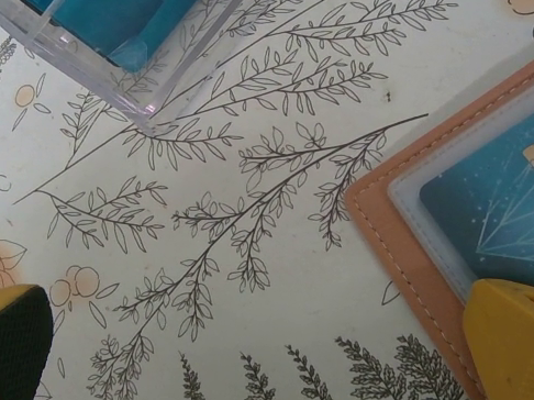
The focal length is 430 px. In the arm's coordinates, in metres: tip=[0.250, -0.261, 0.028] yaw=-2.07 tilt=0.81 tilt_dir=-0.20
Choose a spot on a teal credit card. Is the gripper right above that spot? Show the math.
Teal credit card: at (524, 204)
Spot straight below the gripper: (283, 300)
Offset right in the image ~ 0.059 m
Offset up in the image ~ 0.020 m
Image right, in the arm's axes = (cos(yaw), sin(yaw)) = (cos(-2.07), sin(-2.07)) = (-0.479, -0.878)
Image up, in the arm's axes = (-sin(yaw), cos(yaw)) = (0.878, -0.479)
Move = offset right * image right + offset up * image up = 0.059 * (-0.479, -0.878) + 0.020 * (0.878, -0.479) = (-0.011, -0.061) m
New position = tip + move = (0.250, -0.261) + (-0.011, -0.061) = (0.239, -0.322) m
Length of the move = sqrt((-0.011)**2 + (-0.061)**2) = 0.062 m
Lined up (within 0.02 m)? 0.062 >= 0.02, so no
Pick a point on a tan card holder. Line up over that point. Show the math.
Tan card holder: at (401, 243)
Spot straight below the gripper: (283, 300)
Offset right in the image ~ 0.032 m
Offset up in the image ~ 0.013 m
Image right, in the arm's axes = (cos(yaw), sin(yaw)) = (cos(-2.07), sin(-2.07)) = (-0.479, -0.878)
Image up, in the arm's axes = (-sin(yaw), cos(yaw)) = (0.878, -0.479)
Move = offset right * image right + offset up * image up = 0.032 * (-0.479, -0.878) + 0.013 * (0.878, -0.479) = (-0.004, -0.034) m
New position = tip + move = (0.250, -0.261) + (-0.004, -0.034) = (0.246, -0.295) m
Length of the move = sqrt((-0.004)**2 + (-0.034)**2) = 0.034 m
Lined up before moving (within 0.02 m)? 0.034 >= 0.02, so no
